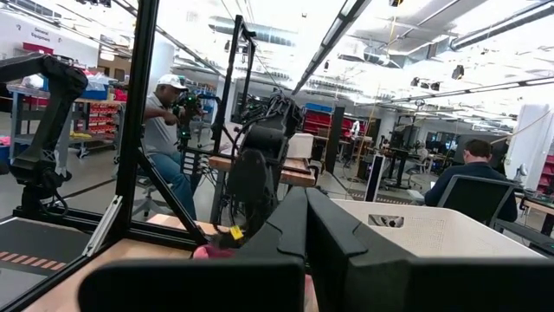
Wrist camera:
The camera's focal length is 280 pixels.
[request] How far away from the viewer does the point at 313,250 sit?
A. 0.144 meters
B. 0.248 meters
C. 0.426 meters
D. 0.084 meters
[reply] D
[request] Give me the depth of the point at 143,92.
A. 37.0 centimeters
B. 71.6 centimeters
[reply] B
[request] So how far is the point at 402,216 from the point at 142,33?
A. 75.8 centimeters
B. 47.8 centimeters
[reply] A
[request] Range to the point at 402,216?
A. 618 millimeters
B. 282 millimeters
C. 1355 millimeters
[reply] A
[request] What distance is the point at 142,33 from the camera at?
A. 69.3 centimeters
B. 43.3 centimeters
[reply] A
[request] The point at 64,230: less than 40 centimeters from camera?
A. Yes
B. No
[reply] B
